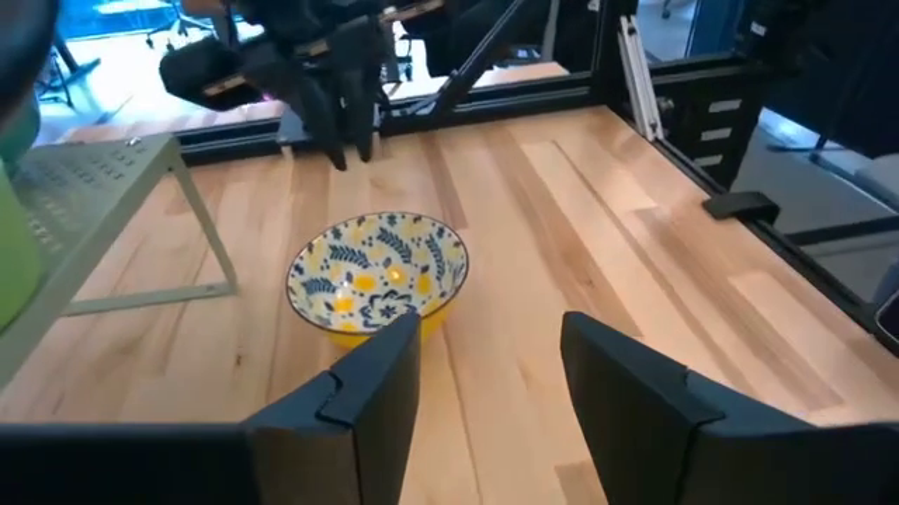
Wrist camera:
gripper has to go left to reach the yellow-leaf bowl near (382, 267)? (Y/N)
Y.
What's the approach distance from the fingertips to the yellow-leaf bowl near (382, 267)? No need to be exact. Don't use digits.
Two hundred thirty-five millimetres.
